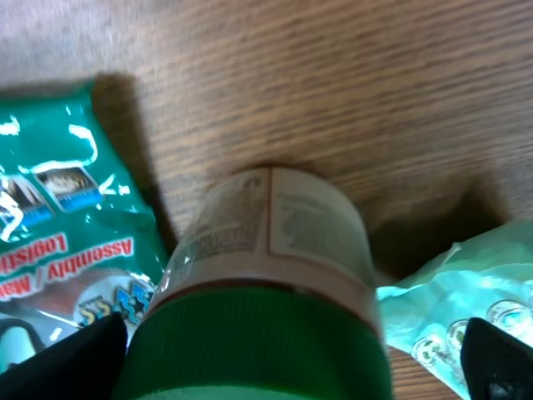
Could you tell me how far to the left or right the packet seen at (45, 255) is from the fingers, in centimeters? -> Around 9.0 centimeters to the left.
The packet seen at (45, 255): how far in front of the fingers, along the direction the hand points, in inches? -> That'd be 1.7 inches.
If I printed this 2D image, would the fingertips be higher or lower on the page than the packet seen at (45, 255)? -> The fingertips are lower in the 2D image.
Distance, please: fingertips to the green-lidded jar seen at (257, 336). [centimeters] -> 2.7 centimeters from the fingertips.
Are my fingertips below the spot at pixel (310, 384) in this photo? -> No.
